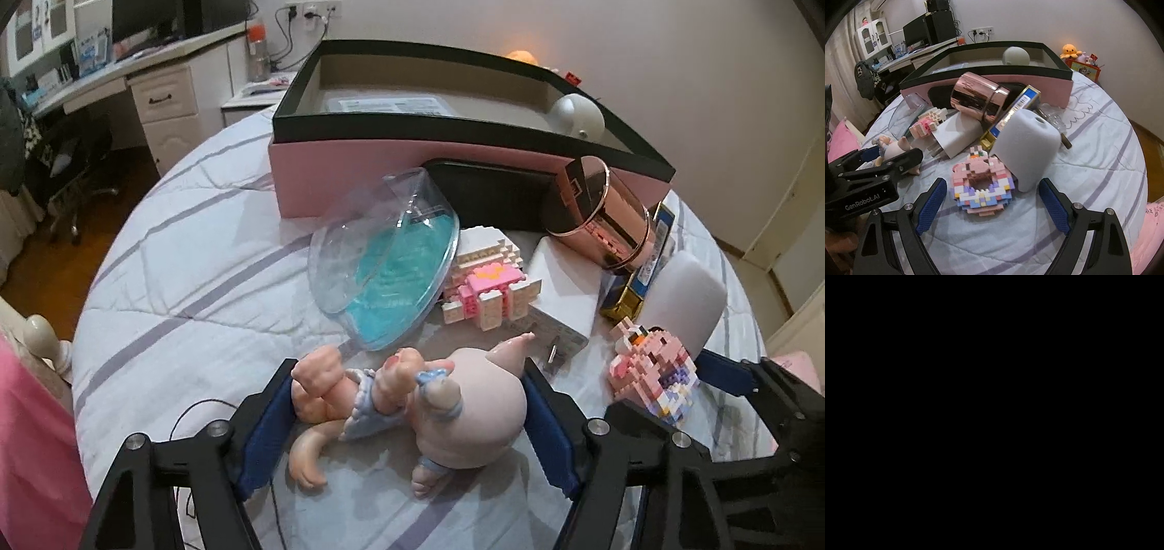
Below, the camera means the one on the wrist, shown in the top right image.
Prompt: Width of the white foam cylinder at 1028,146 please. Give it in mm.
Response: 47 millimeters

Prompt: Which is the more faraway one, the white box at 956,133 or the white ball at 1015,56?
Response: the white ball

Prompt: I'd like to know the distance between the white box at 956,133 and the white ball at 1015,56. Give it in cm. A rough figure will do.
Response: 14 centimeters

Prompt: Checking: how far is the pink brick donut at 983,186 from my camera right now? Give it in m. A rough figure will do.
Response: 0.10 meters

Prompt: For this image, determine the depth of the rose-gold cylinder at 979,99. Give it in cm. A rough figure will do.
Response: 12 centimeters

